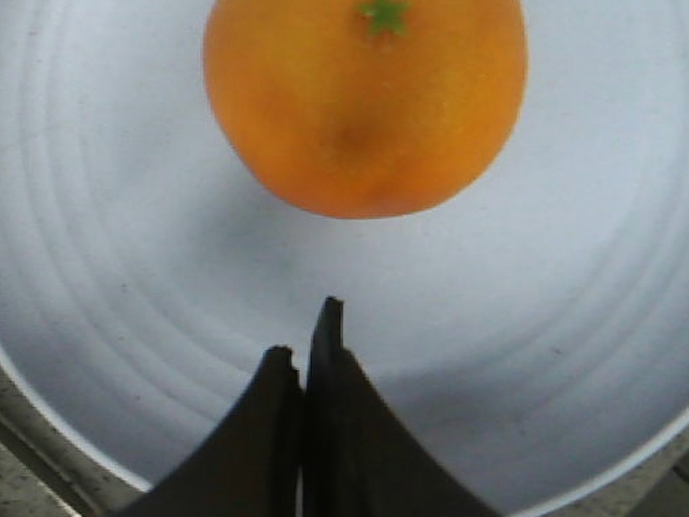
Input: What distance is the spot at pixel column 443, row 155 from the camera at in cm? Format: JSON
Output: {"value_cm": 13.9}
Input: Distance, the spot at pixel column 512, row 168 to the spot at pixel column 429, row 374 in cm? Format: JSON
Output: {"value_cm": 6.4}
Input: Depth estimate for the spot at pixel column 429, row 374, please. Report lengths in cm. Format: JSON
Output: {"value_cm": 19.3}
